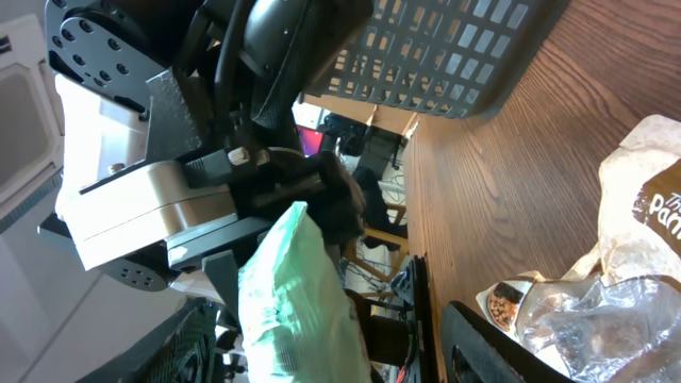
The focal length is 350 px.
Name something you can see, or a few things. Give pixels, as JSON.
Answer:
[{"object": "packet", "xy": [293, 287]}]

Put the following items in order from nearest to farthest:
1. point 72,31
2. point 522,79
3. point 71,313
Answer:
point 72,31 < point 522,79 < point 71,313

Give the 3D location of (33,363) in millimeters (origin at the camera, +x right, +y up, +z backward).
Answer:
(-2618, -1493, -2955)

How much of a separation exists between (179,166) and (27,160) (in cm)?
306.1

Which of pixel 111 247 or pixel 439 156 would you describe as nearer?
pixel 111 247

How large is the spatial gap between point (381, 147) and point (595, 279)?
10.484ft

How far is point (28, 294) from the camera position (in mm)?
2837

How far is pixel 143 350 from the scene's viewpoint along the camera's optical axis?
0.065m

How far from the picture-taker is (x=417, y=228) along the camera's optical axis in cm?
67.6

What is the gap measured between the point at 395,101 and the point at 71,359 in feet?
13.168

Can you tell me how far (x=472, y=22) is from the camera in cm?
41.1

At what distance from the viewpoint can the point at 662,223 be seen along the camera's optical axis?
7.77 inches

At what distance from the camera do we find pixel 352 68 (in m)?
0.454

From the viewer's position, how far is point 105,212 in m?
0.107

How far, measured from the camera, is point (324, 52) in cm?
17.3

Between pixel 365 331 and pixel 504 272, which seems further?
pixel 365 331

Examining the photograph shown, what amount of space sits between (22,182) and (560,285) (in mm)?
3145

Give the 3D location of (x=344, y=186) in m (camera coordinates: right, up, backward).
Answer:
(0.003, 0.002, -0.175)
